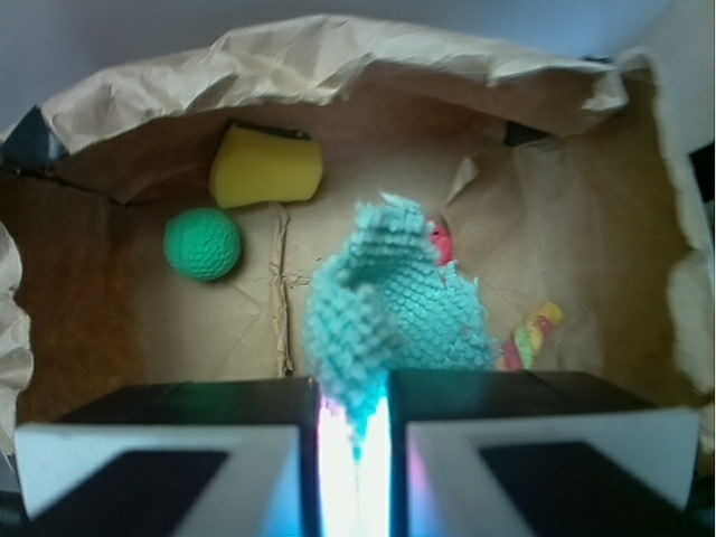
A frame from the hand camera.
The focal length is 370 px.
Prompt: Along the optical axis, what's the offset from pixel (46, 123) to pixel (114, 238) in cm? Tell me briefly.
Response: Approximately 10.1 centimeters.

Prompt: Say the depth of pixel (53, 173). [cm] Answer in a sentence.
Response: I'd say 15.1 centimeters.

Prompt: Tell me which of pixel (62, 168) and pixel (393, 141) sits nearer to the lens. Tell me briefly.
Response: Pixel (62, 168), I think.

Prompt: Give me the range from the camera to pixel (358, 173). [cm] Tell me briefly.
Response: 23.2 centimeters, roughly.

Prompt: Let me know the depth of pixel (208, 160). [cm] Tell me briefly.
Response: About 20.7 centimeters.

